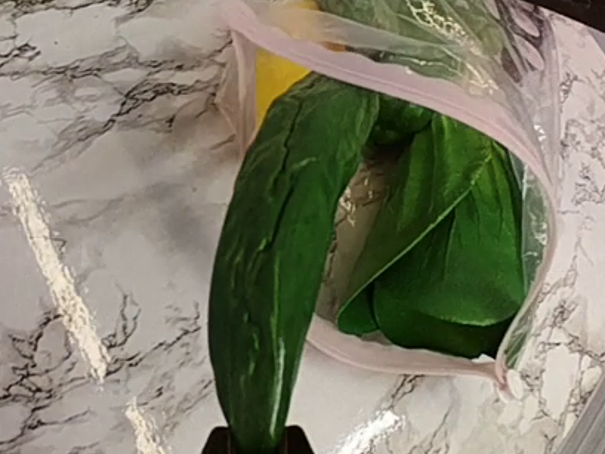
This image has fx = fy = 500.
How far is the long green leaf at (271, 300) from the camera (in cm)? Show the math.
Real span ≈ 2.2 cm
Opposite edges: (210, 284), (313, 311)
Span in pixels = √((313 − 210)² + (311 − 284)²) = 106 px
Depth = focal length × real span ÷ span in pixels = 500 × 2.2 ÷ 106 = 10.4 cm
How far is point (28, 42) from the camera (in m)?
0.24
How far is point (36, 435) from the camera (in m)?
0.17
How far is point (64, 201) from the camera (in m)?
0.21
